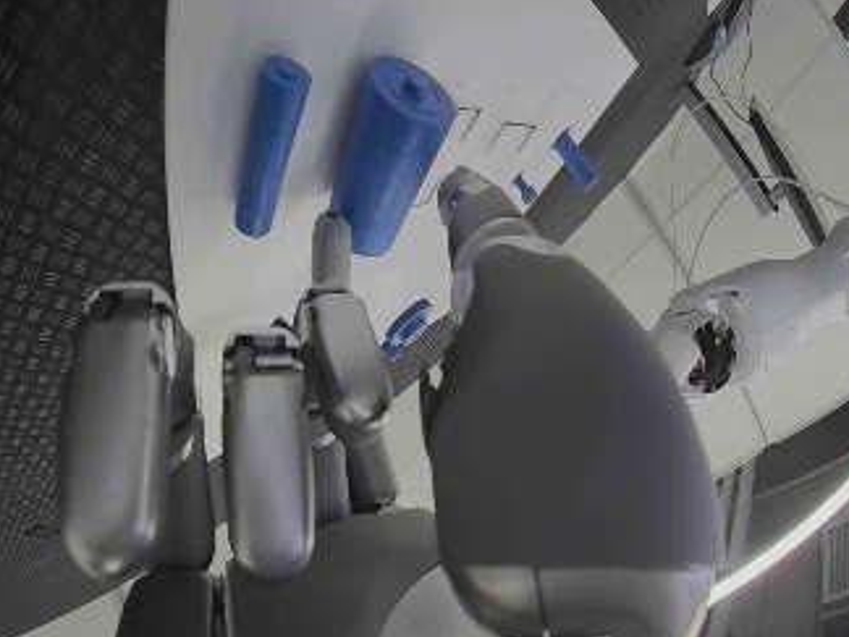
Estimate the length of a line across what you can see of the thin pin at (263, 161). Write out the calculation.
Actual size ≈ 5.0 cm
Endpoints: (245, 235), (289, 59)
Size in pixels = √((289 - 245)² + (235 - 59)²) = 181 px
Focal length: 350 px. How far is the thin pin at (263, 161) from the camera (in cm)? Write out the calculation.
Depth = focal length · actual size / size in pixels = 350 · 5.0 / 181 = 9.7 cm
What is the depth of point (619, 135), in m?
0.495
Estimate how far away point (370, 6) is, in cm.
9.6
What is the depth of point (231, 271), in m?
0.145
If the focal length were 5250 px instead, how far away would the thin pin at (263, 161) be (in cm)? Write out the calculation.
Depth = focal length · actual size / size in pixels = 5250 · 5.0 / 181 = 145.0 cm
